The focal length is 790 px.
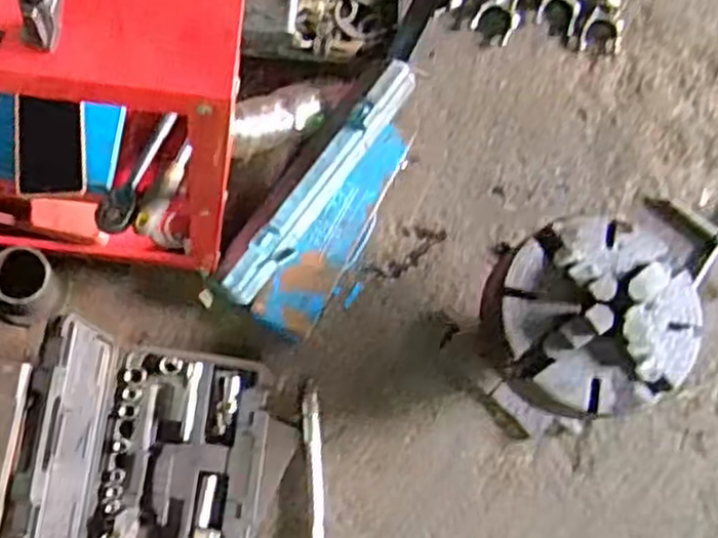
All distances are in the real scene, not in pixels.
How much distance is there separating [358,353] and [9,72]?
0.83 meters

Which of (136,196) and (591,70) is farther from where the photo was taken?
(591,70)

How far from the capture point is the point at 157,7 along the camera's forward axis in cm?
70.1

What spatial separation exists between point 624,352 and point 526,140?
51.0cm

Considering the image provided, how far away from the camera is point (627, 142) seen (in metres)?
1.59

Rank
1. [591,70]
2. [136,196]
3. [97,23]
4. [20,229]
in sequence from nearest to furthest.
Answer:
[97,23] → [136,196] → [20,229] → [591,70]

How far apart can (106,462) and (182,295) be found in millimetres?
313

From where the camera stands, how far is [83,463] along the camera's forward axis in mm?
1163

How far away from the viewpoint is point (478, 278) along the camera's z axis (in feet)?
4.78

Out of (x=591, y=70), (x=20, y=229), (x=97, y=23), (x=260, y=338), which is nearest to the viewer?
(x=97, y=23)

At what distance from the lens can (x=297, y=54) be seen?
4.729ft

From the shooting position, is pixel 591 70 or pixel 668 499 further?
pixel 591 70

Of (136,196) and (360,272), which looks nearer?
(136,196)

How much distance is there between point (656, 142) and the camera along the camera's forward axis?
1617mm

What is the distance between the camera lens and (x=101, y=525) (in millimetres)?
1177

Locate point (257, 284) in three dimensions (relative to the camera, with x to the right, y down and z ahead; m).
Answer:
(-0.175, 0.027, 1.312)

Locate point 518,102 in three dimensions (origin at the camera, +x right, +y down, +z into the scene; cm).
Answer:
(29.0, -31.2, 156.9)

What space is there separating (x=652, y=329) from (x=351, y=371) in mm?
468

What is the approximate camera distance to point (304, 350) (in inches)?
52.50

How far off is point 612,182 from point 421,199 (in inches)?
14.59

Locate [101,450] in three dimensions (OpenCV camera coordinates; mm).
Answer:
(-415, 290, 1203)

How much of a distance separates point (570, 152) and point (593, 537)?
2.295ft

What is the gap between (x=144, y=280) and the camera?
52.40 inches
